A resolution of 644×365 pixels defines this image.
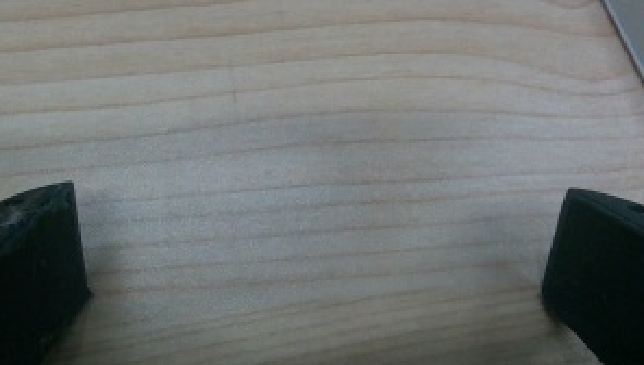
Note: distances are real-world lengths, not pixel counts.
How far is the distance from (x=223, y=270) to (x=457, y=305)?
48 millimetres

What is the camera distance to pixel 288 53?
0.122 meters

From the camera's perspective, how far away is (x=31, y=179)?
100mm

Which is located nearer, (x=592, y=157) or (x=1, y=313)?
(x=1, y=313)

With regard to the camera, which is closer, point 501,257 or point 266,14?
point 501,257

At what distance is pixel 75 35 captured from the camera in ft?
0.388

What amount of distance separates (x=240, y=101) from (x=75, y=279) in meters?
0.057

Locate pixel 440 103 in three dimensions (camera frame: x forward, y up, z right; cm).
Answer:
(12.0, 1.9, 2.9)

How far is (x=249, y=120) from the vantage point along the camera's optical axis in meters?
0.112

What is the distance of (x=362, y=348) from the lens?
0.093 metres

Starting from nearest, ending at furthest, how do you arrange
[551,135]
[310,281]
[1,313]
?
[1,313], [310,281], [551,135]

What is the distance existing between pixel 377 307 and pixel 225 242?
3.4 cm

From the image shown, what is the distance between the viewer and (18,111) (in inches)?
4.22

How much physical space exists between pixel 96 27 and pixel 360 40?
70 mm

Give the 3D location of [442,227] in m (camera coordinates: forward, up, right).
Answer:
(0.106, -0.010, 0.026)

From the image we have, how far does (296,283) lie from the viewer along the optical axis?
0.319ft

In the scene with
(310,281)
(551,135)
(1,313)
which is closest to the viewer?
(1,313)

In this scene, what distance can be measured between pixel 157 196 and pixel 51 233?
0.031 metres

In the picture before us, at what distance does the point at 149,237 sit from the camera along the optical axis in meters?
0.098

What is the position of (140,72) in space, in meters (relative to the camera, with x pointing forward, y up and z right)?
(0.115, 0.028, -0.046)

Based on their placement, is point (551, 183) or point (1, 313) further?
point (551, 183)

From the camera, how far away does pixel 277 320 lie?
94mm

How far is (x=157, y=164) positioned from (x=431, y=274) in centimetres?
6.5
